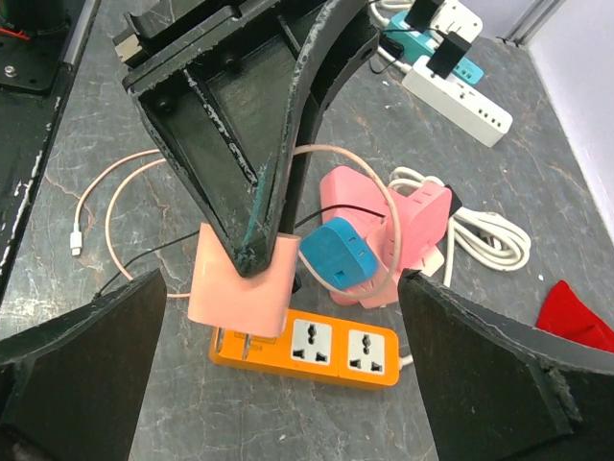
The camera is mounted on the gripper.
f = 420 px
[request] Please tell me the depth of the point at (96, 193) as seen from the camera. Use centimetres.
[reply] Depth: 37 cm.
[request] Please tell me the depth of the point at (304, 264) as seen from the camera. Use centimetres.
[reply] Depth: 41 cm.
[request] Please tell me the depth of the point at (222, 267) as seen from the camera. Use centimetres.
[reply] Depth: 17 cm.
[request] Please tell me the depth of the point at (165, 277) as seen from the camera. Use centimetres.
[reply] Depth: 36 cm.
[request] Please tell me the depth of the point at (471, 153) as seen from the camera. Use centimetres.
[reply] Depth: 58 cm.
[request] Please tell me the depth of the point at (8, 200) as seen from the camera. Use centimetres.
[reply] Depth: 34 cm.
